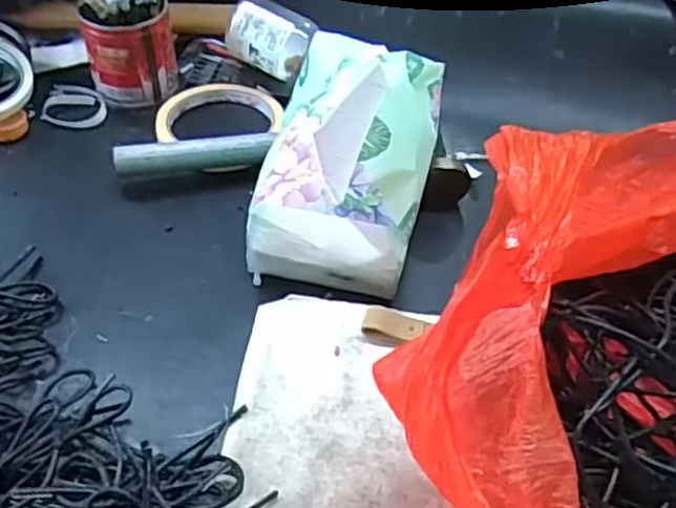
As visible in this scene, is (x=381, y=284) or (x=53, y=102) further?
(x=53, y=102)

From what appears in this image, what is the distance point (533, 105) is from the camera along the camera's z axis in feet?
1.822

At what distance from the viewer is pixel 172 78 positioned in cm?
55.1

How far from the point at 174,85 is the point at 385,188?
9.88 inches

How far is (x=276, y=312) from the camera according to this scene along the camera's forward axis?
1.248ft

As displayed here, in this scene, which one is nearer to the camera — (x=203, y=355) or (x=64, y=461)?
(x=64, y=461)

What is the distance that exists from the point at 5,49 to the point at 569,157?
445 millimetres

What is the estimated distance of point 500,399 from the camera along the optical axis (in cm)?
26.9

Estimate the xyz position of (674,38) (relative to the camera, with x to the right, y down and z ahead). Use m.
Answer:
(0.259, -0.166, 0.543)

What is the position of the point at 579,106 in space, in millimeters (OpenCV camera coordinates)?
(189, -115, 551)

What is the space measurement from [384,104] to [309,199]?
0.069 metres

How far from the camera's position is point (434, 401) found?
263mm

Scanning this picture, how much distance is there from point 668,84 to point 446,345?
393 mm

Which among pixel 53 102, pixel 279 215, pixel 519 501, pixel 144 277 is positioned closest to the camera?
pixel 519 501

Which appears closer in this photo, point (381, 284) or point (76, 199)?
point (381, 284)

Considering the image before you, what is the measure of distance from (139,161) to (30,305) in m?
0.117

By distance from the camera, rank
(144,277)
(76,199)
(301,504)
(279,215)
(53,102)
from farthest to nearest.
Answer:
(53,102) > (76,199) > (144,277) > (279,215) > (301,504)

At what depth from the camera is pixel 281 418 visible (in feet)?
1.094

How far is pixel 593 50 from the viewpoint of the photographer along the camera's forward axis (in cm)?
55.1

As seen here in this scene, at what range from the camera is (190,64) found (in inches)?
22.49

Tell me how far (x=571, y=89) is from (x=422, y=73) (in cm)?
18.1

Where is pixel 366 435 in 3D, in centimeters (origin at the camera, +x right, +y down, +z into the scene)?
(1.4, 8.5, 33.0)

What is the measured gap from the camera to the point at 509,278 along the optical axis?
0.839 ft
